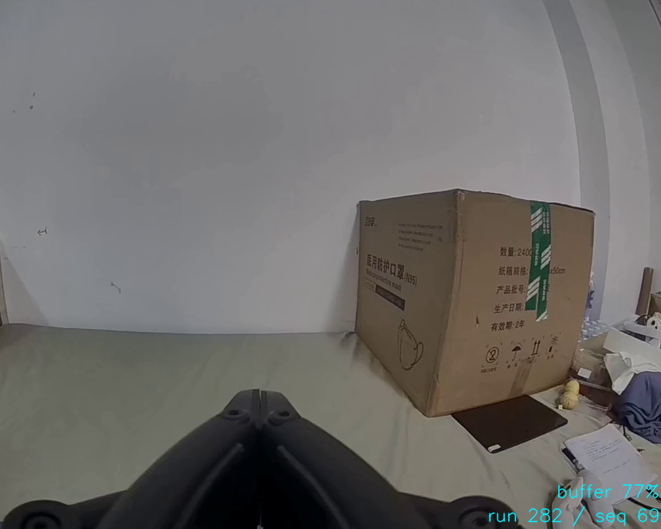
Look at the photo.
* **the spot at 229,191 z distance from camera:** 1070 mm
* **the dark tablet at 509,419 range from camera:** 631 mm
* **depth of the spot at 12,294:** 866 mm
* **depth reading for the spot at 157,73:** 930 mm
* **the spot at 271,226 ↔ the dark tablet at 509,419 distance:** 953 mm
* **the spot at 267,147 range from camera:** 1081 mm
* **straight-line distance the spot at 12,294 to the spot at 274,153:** 1269 mm
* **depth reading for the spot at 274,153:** 1090 mm
